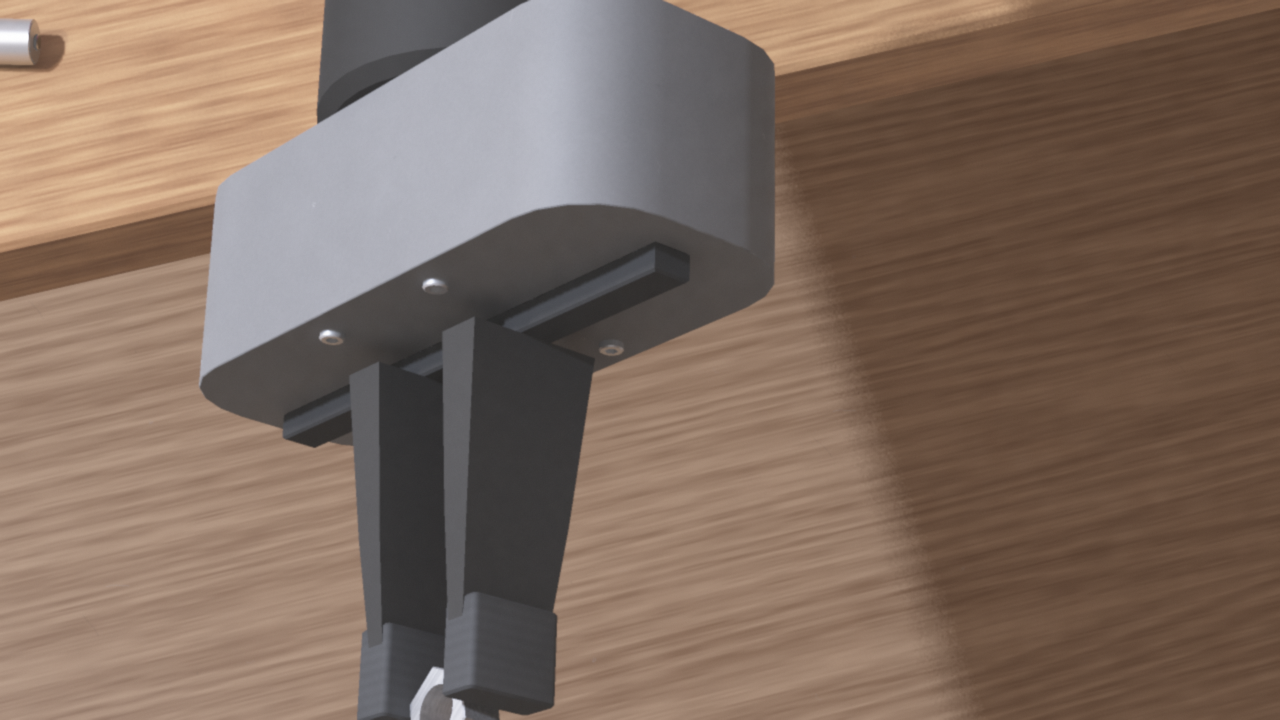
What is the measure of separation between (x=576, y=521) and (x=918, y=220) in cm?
31.6

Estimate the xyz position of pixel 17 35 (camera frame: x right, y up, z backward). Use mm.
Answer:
(-193, 100, -854)

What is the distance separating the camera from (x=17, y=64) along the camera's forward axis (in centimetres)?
86.0

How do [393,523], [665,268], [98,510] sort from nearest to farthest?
[665,268], [393,523], [98,510]

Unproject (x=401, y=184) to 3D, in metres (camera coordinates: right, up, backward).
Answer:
(-0.045, 0.033, -0.527)

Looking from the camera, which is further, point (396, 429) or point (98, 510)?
point (98, 510)

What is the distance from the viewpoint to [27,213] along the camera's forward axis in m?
0.838

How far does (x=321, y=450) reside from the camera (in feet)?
5.807

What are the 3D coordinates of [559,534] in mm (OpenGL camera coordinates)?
(-15, -33, -524)

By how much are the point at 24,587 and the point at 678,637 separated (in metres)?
0.411

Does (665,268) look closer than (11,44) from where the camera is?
Yes

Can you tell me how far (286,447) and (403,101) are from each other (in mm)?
1255

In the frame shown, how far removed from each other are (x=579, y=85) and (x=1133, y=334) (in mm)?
1340

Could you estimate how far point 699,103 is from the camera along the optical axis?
50.8 cm

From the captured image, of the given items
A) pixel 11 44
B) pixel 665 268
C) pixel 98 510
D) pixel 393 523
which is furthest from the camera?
pixel 98 510

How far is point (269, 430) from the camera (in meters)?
1.778

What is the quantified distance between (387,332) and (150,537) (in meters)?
1.231

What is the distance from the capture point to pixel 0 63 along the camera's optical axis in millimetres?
860

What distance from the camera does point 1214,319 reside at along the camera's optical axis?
5.904 ft

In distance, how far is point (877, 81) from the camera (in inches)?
34.43

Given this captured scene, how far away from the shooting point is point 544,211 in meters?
0.492

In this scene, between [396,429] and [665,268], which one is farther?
[396,429]

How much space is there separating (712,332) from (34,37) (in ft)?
3.212
